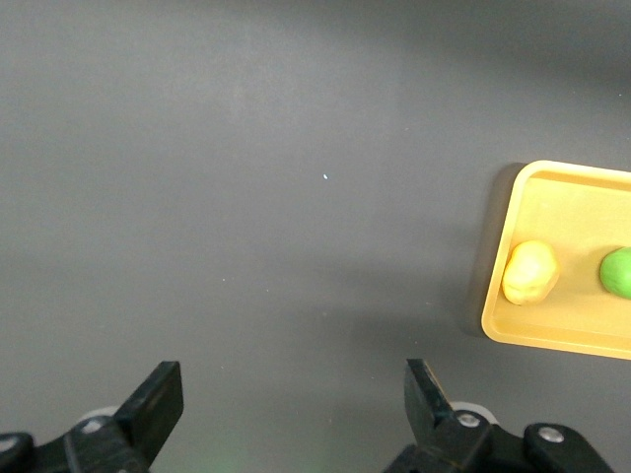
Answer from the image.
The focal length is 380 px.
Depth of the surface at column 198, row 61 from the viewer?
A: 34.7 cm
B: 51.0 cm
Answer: B: 51.0 cm
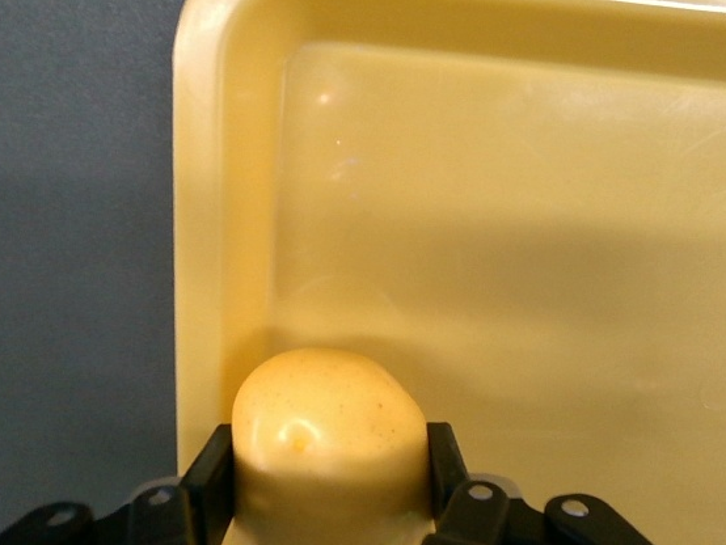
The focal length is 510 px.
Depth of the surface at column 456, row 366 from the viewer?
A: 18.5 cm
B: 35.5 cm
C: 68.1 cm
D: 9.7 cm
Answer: A: 18.5 cm
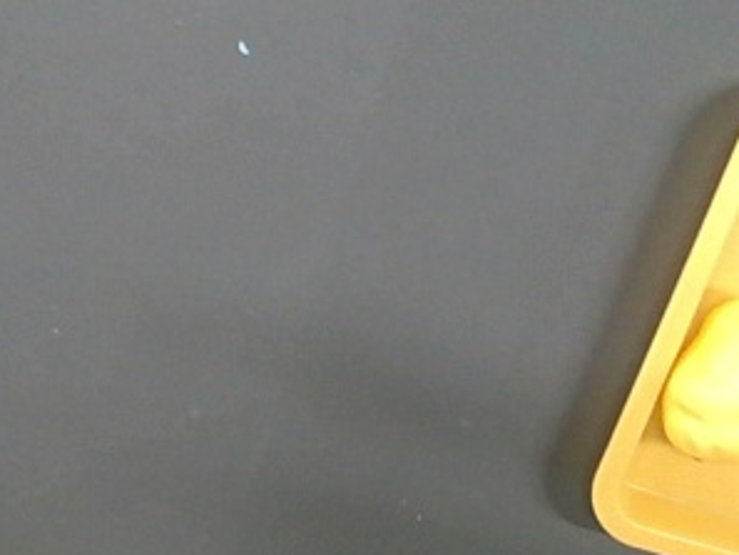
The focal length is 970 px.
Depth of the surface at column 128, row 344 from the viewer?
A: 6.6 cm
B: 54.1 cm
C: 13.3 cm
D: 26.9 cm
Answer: B: 54.1 cm
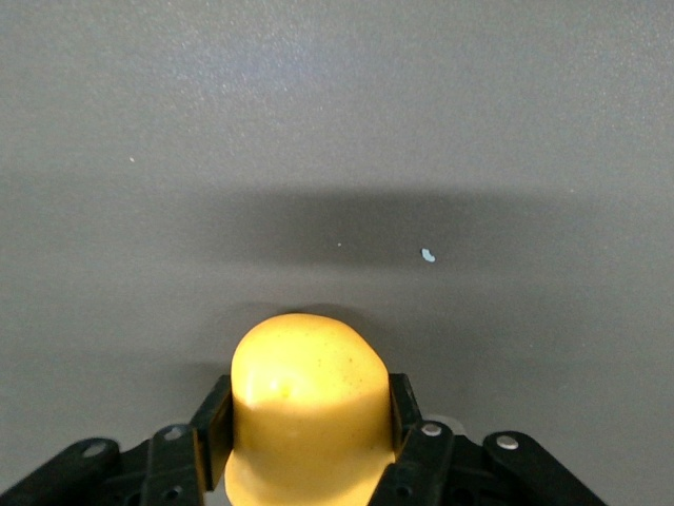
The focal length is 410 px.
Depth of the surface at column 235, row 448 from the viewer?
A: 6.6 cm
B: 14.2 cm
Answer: B: 14.2 cm
